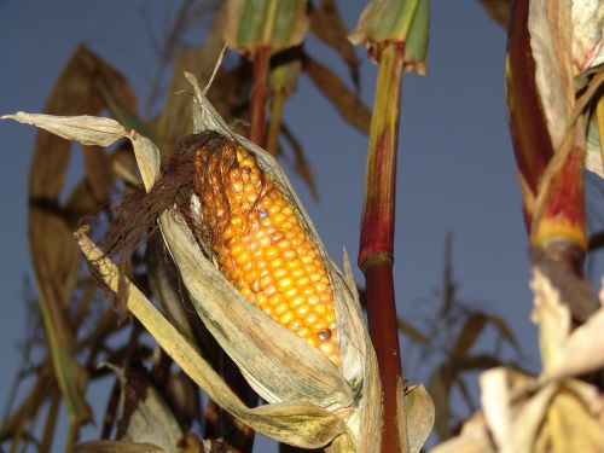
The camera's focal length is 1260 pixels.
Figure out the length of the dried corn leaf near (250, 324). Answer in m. 0.226
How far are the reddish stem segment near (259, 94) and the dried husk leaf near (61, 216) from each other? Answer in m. 0.398
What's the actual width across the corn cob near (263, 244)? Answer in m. 0.049
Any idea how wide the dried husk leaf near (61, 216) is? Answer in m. 0.065
